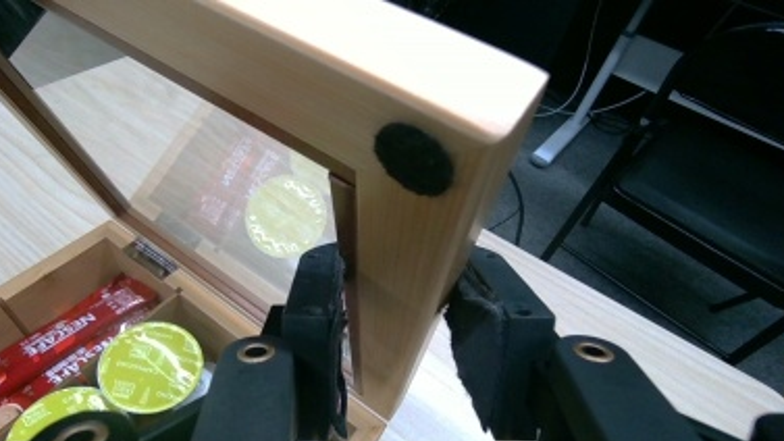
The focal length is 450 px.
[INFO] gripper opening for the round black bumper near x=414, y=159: 0.5 in.
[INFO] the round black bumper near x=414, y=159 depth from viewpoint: 2.4 in.
